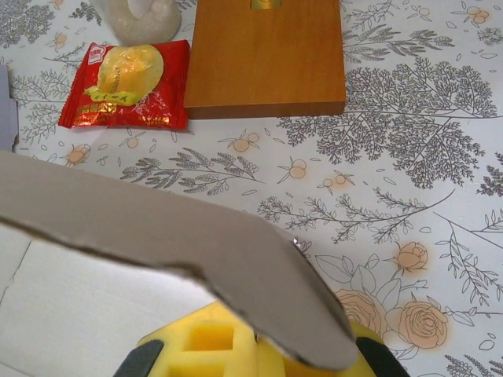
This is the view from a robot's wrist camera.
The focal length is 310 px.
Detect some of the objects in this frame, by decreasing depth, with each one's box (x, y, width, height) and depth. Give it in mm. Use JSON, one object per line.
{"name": "red snack packet", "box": [58, 41, 132, 89], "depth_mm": 241}
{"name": "brown wooden box", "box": [185, 0, 161, 119], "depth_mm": 233}

